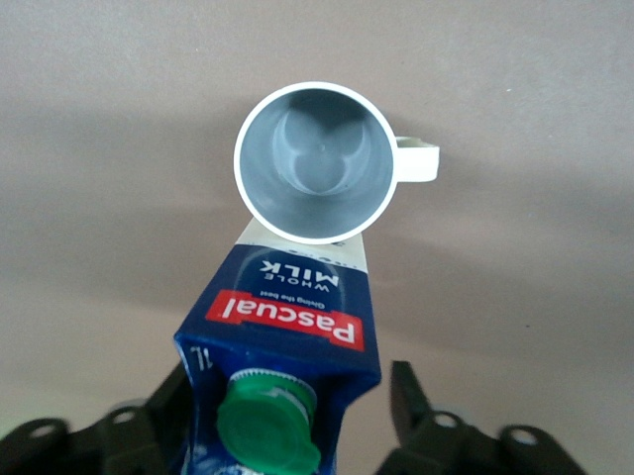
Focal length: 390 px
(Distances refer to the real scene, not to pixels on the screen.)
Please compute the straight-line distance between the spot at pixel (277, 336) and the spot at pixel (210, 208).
19.5 centimetres.

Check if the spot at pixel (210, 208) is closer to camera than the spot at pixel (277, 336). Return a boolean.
False

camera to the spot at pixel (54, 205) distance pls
30.7 centimetres.

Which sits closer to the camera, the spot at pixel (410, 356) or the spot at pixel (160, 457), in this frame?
The spot at pixel (160, 457).

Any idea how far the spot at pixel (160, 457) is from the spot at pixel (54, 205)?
29.5 centimetres.

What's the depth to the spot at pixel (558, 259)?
30.3 centimetres.

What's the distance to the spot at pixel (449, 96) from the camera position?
26.6 centimetres.

